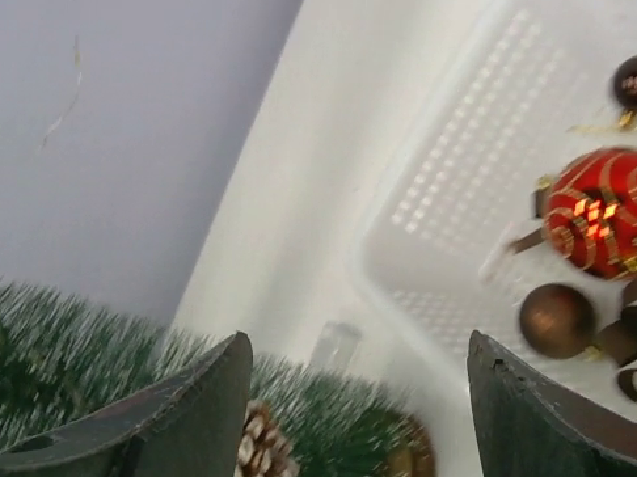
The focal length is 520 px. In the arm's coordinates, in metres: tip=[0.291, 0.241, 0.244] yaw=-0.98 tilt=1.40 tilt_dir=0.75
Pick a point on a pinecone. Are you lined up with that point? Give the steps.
Pinecone: at (266, 471)
Going straight down, the gripper lands at: (625, 438)
Offset right in the image ≈ -0.129 m
Offset up in the image ≈ -0.020 m
Image right, in the arm's axes = (cos(yaw), sin(yaw)) = (cos(-0.98), sin(-0.98)) = (0.557, -0.830)
Image up, in the arm's axes = (-sin(yaw), cos(yaw)) = (0.830, 0.557)
Move = offset right · image right + offset up · image up = -0.129 · (0.557, -0.830) + (-0.020) · (0.830, 0.557) = (-0.088, 0.096) m
New position = tip + move = (0.291, 0.241) + (-0.088, 0.096) = (0.203, 0.337) m
Length of the move = √((-0.088)² + 0.096²) = 0.130 m
Lined up (within 0.02 m)? 0.130 ≥ 0.02, so no
